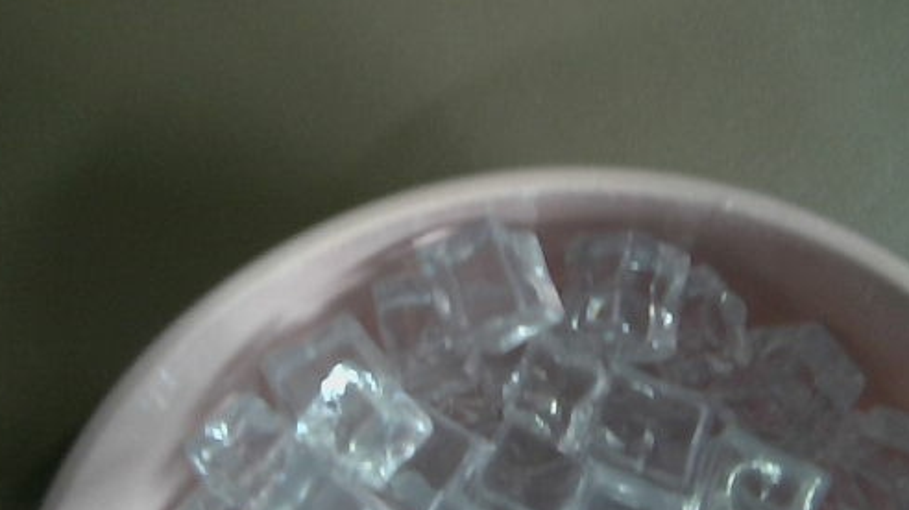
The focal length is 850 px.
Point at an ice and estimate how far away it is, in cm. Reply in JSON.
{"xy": [625, 278], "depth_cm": 18.5}
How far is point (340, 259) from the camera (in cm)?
16.2
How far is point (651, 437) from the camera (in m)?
0.184
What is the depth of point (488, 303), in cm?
18.0
